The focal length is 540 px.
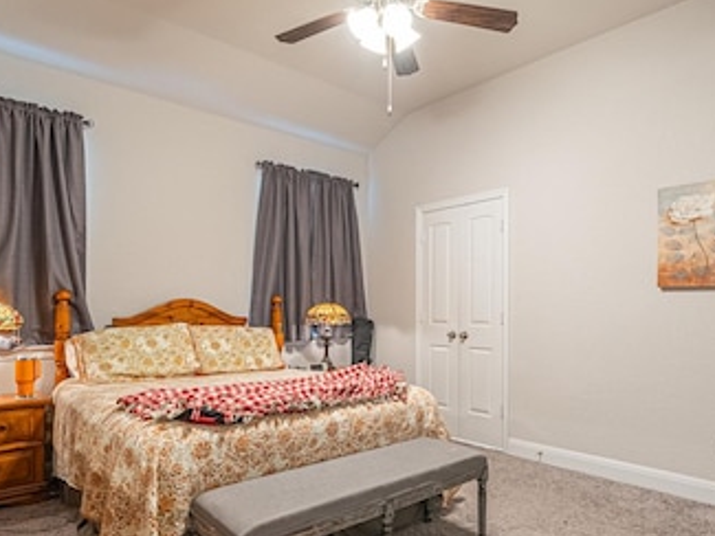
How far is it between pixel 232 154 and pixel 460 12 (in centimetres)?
274

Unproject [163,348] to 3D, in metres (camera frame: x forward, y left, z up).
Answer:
(3.85, 1.26, -0.57)

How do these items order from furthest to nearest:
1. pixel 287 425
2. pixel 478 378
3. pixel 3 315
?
pixel 478 378 → pixel 3 315 → pixel 287 425

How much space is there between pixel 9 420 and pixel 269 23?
282 cm

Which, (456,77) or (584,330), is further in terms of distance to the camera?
(456,77)

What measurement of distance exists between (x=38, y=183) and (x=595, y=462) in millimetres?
4068

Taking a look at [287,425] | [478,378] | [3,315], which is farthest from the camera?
[478,378]

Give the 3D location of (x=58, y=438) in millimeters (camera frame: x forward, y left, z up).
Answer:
(3211, 1628, -974)

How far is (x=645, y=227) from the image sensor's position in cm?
324

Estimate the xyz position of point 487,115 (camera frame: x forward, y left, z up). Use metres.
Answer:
(4.37, -1.08, 1.20)

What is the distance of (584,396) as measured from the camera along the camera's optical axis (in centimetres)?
348

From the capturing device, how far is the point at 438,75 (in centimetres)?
438

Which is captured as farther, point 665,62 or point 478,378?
point 478,378

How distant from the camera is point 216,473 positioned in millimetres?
2112

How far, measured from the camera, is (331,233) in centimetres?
523

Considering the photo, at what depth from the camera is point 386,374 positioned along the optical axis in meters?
2.96

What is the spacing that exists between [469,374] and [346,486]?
2.53 metres

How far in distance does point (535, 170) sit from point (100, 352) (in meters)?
3.19

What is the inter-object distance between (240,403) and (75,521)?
1347 mm

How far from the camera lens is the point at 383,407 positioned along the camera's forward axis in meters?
2.68

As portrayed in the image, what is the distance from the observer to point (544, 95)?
393 cm

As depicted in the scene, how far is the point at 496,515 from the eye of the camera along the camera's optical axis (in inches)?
109

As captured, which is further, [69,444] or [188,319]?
[188,319]
